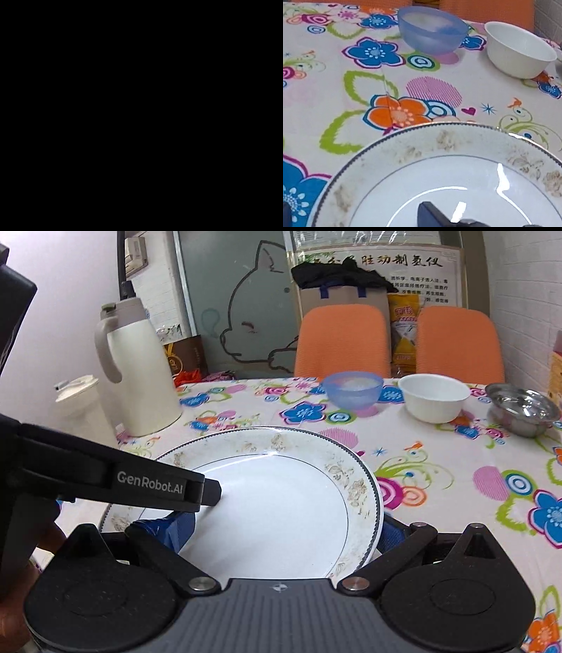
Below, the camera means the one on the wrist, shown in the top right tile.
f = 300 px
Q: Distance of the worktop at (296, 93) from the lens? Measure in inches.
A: 10.9 inches
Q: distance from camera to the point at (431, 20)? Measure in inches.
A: 17.2 inches
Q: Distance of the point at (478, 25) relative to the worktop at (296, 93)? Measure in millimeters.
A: 396 millimeters
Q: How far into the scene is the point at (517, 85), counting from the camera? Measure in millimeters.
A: 395 millimeters
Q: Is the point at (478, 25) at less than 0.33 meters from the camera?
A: no
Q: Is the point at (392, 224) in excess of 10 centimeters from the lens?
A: yes
